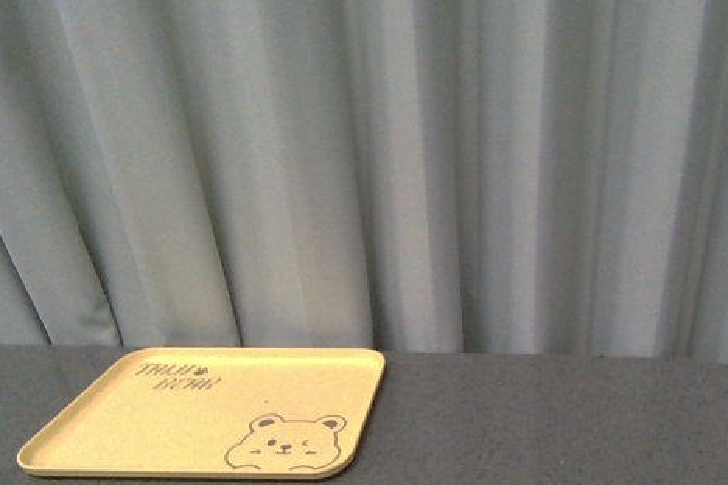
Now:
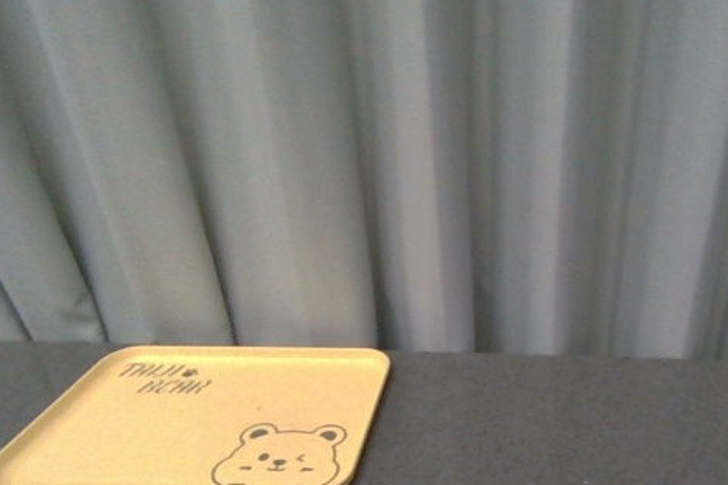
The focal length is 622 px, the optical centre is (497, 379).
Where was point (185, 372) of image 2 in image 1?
[197, 371]
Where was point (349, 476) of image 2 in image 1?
[349, 457]
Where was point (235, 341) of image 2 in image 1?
[242, 343]
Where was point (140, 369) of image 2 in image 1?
[155, 368]
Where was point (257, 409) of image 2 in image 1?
[264, 402]
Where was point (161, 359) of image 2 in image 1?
[173, 360]
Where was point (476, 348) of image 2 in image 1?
[465, 349]
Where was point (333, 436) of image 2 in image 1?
[334, 424]
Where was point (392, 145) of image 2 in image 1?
[388, 163]
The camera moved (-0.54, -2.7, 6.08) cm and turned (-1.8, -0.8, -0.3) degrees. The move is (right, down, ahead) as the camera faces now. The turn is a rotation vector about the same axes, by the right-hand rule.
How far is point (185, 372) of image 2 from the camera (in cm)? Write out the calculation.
In image 1: (197, 371)
Lens distortion: small
Without the rotation = (197, 371) rotated by (1.8, 0.8, 0.3) degrees = (207, 350)
Shift in x = 207 - 185 = 22 px
Pixels from centre = 207 - 497 = -290 px
Depth = (focal length * move right - pixels from centre * move ahead) / shift = (622 * (-0.54) - (-290) * 6.08) / 22 = (-335.88 - (-1763.2)) / 22 = 1427.32 / 22 = 64.9 cm
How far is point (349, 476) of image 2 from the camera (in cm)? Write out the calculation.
In image 1: (349, 457)
Lens distortion: small
Without the rotation = (349, 457) rotated by (1.8, 0.8, 0.3) degrees = (358, 436)
Shift in y = 436 - 476 = -40 px
Pixels from centre = 436 - 379 = 57 px
Depth = (focal length * move down - pixels from centre * move ahead) / shift = (622 * (-2.7) - 57 * 6.08) / (-40) = (-1679.4 - 346.56) / (-40) = -2025.96 / (-40) = 50.6 cm
